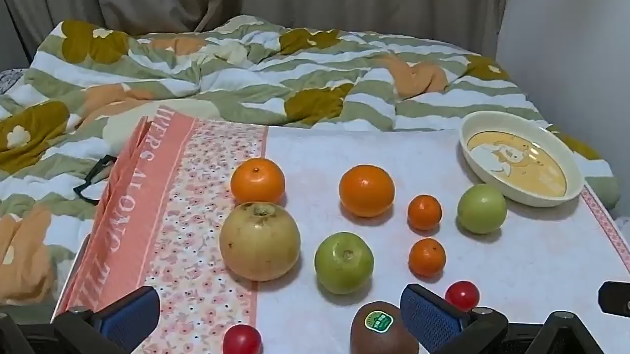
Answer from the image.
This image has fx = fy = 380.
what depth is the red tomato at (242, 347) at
0.273 meters
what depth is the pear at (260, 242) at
0.309 meters
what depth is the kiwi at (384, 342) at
0.253 meters
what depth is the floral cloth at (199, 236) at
0.383 meters
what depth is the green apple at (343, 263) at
0.303 meters
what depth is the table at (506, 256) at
0.348 meters
